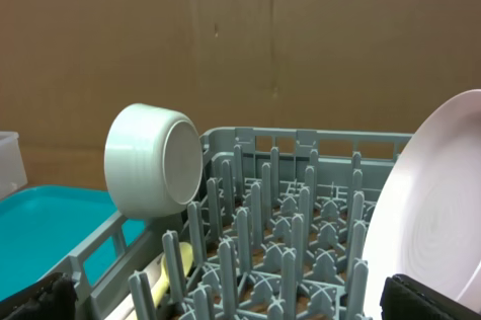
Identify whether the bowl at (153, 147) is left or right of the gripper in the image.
left

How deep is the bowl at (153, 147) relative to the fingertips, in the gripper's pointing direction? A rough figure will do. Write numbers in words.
one hundred ninety-one millimetres

